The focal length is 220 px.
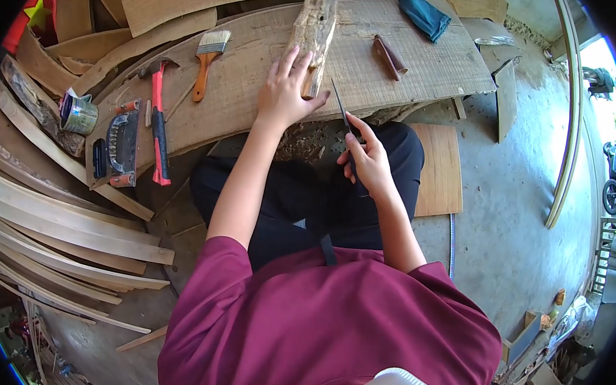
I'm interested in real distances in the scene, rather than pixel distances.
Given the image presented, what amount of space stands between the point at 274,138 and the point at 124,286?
1.040 m

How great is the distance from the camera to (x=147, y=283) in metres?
0.701

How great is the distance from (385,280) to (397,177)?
248 mm

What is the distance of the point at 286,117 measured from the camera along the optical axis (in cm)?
35.4

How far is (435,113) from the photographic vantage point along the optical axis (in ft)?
2.384

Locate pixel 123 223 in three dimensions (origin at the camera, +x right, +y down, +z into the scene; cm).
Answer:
(-78.1, 12.8, 67.9)

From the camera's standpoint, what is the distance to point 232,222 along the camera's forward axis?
33.8 cm

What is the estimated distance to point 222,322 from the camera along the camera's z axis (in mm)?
215

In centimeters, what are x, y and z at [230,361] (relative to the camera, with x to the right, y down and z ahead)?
(-7.6, 16.9, 16.1)

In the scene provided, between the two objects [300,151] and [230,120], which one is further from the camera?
[300,151]

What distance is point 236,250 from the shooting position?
333mm

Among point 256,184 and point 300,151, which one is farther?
point 300,151

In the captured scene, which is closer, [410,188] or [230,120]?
[230,120]

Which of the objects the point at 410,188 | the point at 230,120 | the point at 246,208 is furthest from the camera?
the point at 410,188

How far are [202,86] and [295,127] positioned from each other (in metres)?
0.377

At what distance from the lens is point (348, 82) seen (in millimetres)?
410

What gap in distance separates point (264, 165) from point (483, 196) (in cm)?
88.9

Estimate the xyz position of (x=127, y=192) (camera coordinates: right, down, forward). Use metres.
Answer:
(-0.779, -0.004, 0.716)

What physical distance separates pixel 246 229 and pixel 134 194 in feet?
2.387

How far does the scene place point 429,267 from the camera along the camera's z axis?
0.350 metres

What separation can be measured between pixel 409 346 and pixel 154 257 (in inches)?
32.27

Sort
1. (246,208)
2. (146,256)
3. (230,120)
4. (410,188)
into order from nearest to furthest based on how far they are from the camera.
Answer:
1. (246,208)
2. (230,120)
3. (410,188)
4. (146,256)

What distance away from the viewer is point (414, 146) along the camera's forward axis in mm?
476
